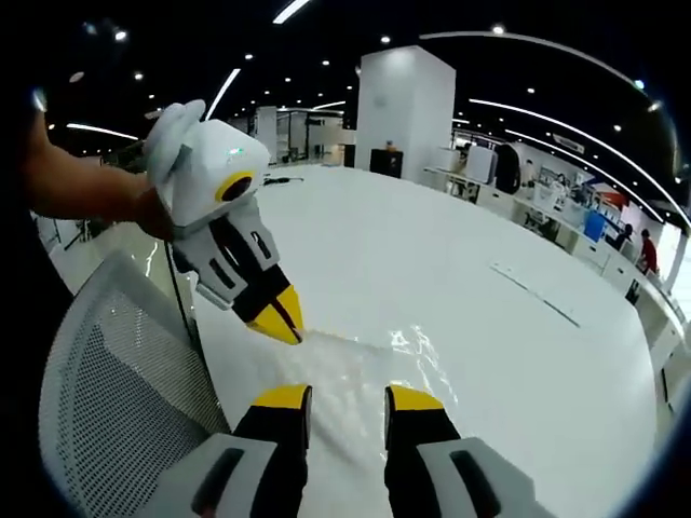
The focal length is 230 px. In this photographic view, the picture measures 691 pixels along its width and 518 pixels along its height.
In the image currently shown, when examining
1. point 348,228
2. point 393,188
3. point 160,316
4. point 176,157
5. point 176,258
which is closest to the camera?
point 176,157

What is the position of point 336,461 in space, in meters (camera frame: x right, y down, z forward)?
(-0.009, 0.169, 0.162)

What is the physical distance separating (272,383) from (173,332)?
167 millimetres

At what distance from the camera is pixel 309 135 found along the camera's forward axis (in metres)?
5.007

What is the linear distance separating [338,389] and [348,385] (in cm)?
1.2

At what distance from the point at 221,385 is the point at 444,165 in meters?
2.758

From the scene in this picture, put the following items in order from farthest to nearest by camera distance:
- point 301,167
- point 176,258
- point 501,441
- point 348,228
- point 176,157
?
point 301,167 → point 348,228 → point 501,441 → point 176,258 → point 176,157

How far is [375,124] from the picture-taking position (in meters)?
2.446

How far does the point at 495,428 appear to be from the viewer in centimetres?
17.6

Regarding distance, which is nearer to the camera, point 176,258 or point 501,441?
point 176,258

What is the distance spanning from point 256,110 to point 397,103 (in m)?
4.393

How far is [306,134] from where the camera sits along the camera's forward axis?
5047 mm

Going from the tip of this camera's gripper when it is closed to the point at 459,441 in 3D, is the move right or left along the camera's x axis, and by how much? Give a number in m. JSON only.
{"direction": "right", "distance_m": 0.024}

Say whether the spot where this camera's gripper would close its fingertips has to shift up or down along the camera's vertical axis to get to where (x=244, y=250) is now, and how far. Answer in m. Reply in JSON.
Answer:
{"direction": "up", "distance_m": 0.080}

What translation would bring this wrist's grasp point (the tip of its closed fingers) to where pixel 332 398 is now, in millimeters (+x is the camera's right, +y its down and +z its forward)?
(-27, 72, 92)

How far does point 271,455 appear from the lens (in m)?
0.048

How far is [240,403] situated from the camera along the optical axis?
0.662 ft

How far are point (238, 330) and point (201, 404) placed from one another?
4.64 inches

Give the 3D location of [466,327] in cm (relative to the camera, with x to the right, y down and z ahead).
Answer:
(18.7, 7.4, 31.3)

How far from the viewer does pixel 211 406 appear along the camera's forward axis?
0.210 meters

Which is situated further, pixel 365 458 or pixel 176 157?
pixel 365 458

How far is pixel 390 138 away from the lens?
2.381 metres

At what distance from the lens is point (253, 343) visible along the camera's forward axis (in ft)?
0.894

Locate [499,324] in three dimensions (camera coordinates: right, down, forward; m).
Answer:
(0.259, 0.076, 0.318)

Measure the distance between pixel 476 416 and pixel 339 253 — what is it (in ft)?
1.283

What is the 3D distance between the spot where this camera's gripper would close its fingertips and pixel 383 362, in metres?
0.148

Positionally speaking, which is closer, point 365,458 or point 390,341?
point 365,458
